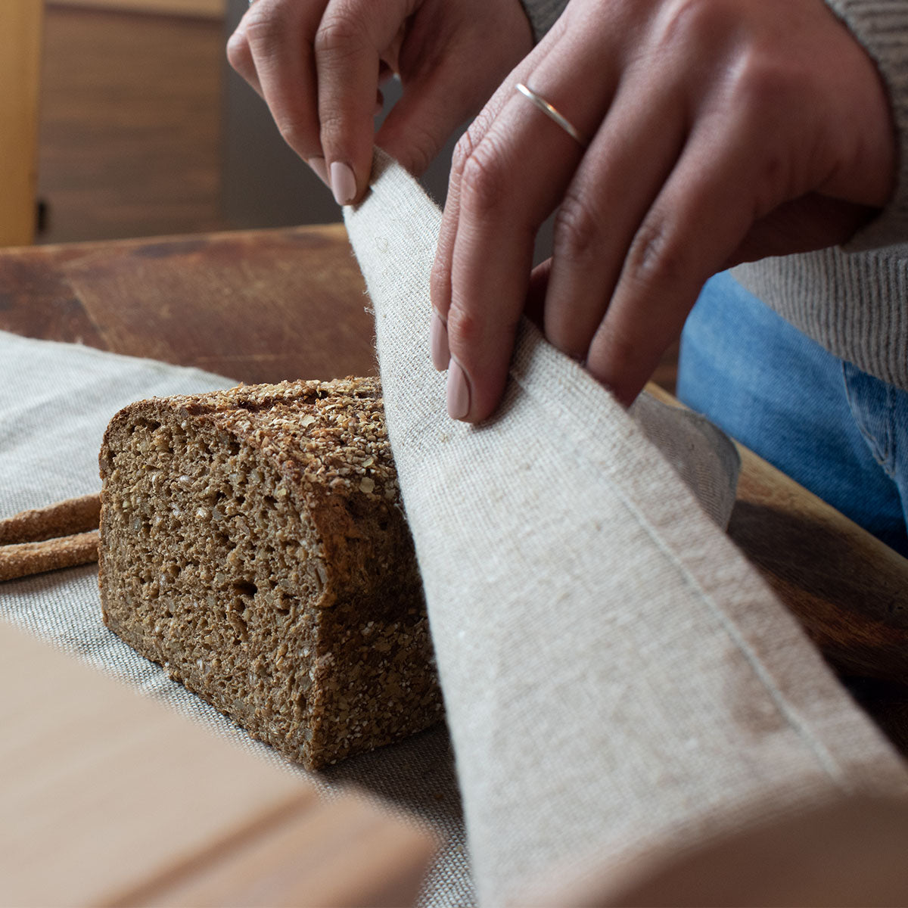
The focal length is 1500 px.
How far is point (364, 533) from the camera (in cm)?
40.9
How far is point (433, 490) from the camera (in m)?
0.365
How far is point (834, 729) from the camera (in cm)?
27.1
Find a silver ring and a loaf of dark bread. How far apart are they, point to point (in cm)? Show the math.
Silver ring: pixel (552, 113), depth ~ 31.9 cm
Loaf of dark bread: pixel (271, 561), depth ~ 41.9 cm
Offset in the image plane ~ 12.5 cm
Depth offset = 41.9 - 31.9 = 10.0 cm
Straight-line distance = sqrt(offset in the image plane**2 + depth offset**2) = sqrt(12.5**2 + 10.0**2) = 16.0 cm
